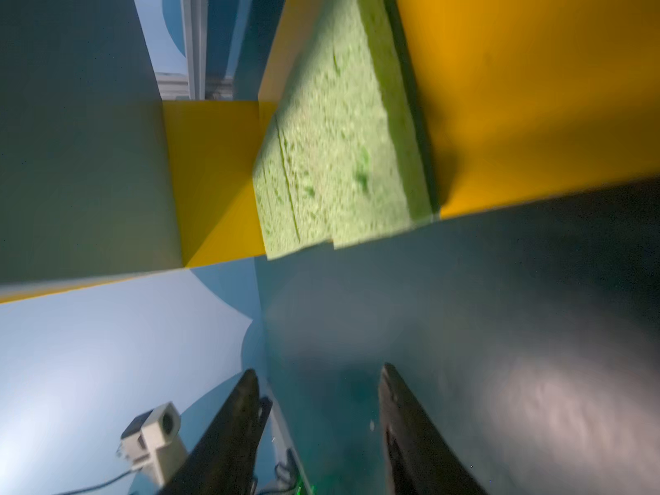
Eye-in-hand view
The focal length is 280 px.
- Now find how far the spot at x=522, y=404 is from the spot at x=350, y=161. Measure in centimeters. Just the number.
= 11.8
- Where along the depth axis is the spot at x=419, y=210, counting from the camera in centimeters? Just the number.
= 10.9
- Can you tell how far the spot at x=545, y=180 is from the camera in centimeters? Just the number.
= 8.7
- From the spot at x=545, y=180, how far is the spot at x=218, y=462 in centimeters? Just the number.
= 11.3
